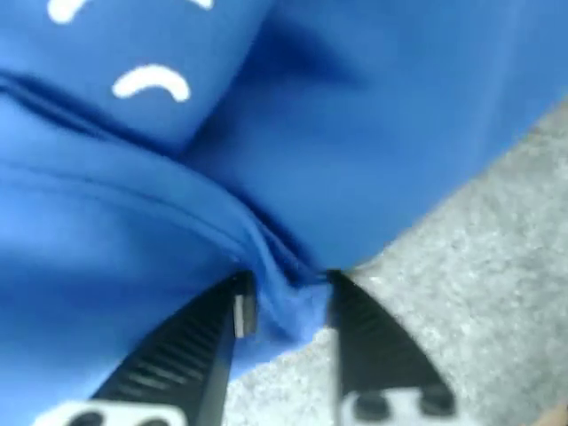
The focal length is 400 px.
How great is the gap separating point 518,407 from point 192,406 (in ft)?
0.417

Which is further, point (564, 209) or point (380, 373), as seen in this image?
point (564, 209)

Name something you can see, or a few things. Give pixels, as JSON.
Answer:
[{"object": "blue shirt", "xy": [355, 133]}]

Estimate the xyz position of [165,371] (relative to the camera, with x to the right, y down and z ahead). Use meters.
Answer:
(-0.025, 0.034, 0.088)

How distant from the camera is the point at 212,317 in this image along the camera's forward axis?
10.5cm

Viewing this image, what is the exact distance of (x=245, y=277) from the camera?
121 millimetres

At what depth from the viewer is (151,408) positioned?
75mm

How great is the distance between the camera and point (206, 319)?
4.09 inches

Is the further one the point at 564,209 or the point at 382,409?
the point at 564,209

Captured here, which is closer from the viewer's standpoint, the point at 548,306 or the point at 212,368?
the point at 212,368

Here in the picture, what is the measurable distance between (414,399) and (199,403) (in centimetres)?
4.2

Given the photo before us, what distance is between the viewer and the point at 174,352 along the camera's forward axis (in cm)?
9.3

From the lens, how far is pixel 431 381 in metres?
0.084

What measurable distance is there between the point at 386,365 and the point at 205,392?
0.039 meters

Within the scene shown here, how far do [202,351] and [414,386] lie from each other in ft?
0.155

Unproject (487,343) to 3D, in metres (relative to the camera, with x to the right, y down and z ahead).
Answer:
(0.067, 0.042, 0.131)

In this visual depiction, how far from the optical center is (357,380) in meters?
0.084

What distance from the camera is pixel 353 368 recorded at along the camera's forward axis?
0.086 metres
